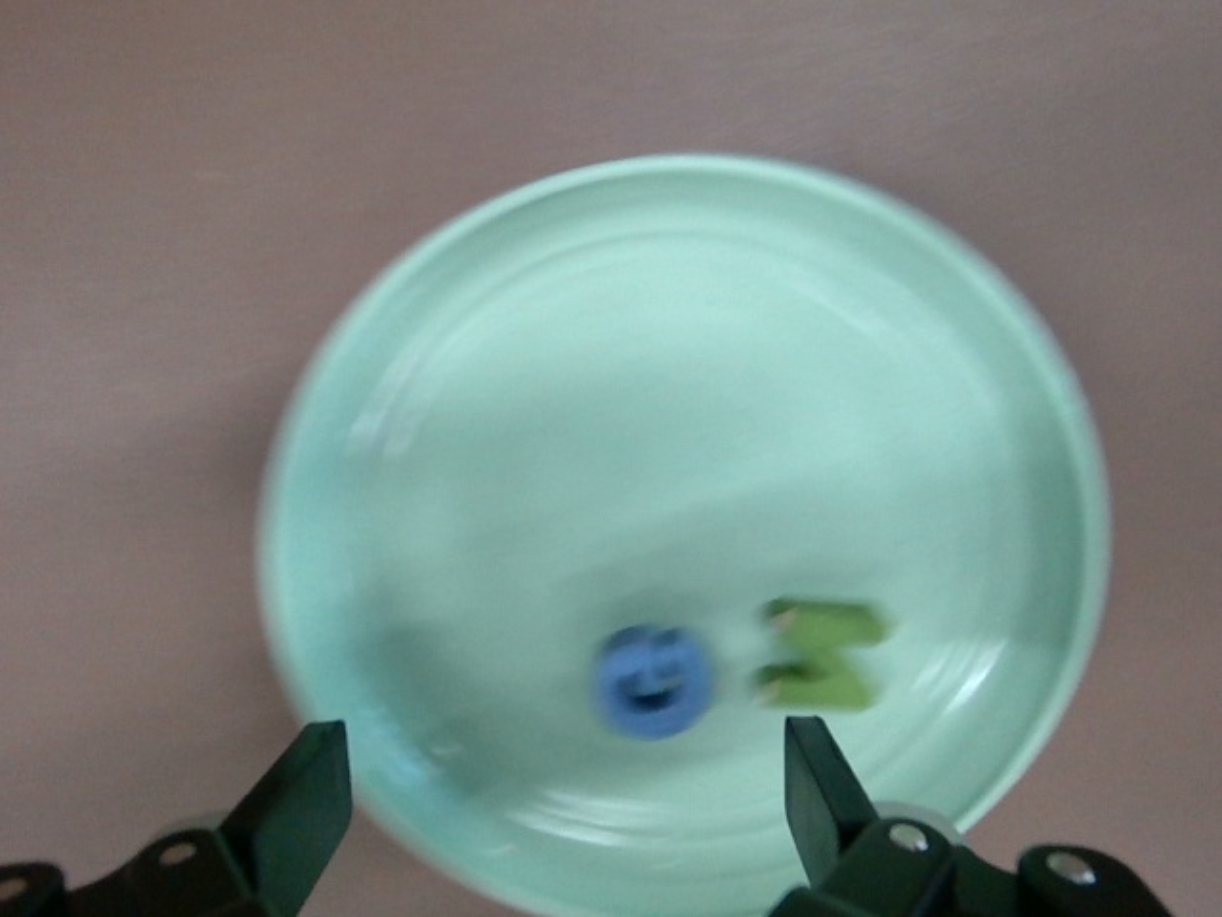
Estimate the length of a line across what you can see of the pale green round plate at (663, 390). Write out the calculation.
Real size ≈ 19.7 cm
Edges: (262, 536), (1106, 536)
Size in pixels = 1106 - 262 = 844 px
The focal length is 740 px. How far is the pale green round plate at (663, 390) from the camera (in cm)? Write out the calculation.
Distance from the camera = focal length × real size / size in pixels = 740 × 19.7 / 844 = 17.3 cm
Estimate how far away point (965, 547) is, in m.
0.190
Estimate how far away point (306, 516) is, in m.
0.178
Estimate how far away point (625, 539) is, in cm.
19.6
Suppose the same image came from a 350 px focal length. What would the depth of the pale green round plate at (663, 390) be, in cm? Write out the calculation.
Distance from the camera = focal length × real size / size in pixels = 350 × 19.7 / 844 = 8.2 cm
